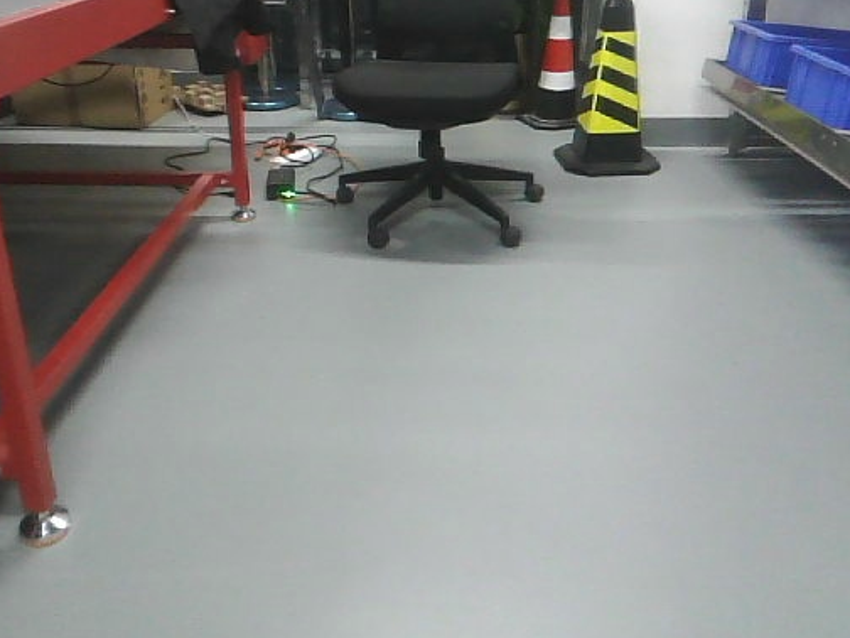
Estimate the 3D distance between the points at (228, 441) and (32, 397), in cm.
40.7
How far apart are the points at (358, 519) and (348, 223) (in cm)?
131.2
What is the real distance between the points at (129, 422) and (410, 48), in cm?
152.9
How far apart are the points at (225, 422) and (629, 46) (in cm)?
197.9
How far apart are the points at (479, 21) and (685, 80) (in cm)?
96.7
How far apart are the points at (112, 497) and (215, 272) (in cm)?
92.3
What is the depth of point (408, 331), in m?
1.98
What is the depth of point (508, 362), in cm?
182.6
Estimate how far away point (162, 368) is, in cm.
177.1
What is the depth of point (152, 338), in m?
1.93
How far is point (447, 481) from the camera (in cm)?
145.8
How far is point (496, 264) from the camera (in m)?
2.28
